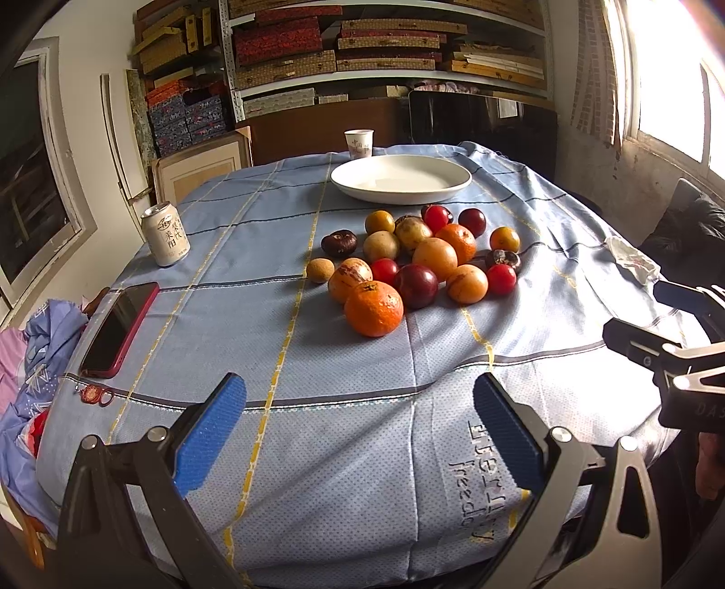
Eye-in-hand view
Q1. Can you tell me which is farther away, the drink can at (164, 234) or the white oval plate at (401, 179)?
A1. the white oval plate

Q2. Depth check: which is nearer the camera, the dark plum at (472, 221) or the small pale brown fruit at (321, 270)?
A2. the small pale brown fruit

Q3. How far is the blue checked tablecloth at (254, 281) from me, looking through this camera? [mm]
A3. about 307 millimetres

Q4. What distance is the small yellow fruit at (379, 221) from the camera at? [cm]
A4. about 32.7 centimetres

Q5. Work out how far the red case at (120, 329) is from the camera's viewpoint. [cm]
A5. about 25.1 centimetres

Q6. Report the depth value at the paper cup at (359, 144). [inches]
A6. about 24.1 inches

